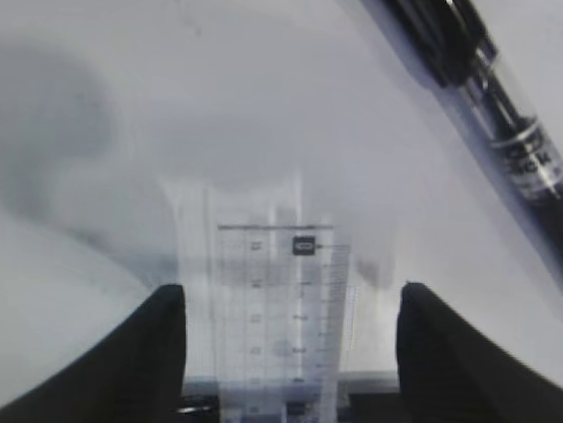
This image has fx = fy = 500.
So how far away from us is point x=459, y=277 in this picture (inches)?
5.3 in
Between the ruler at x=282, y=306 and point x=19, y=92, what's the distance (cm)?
8.3 cm
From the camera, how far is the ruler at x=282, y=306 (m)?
0.137 m
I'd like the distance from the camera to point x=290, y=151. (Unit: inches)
4.8 in
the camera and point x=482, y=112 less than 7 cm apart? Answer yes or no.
No
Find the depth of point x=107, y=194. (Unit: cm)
12.4 cm
